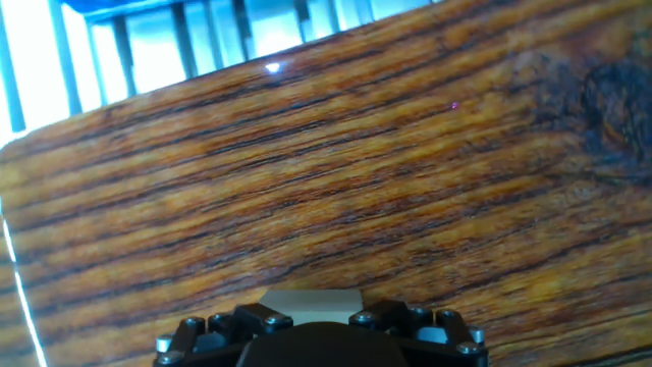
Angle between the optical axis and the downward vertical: 2 degrees
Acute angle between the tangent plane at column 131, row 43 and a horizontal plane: 0 degrees
